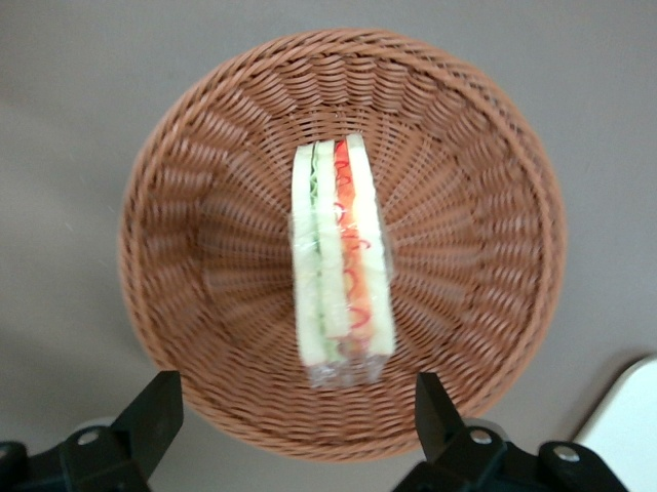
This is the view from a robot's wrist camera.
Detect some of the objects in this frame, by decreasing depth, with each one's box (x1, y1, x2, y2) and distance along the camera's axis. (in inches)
white plastic object: [575, 356, 657, 492]; 14.0 in
brown wicker basket: [120, 30, 565, 461]; 11.6 in
wrapped sandwich: [292, 134, 395, 386]; 7.6 in

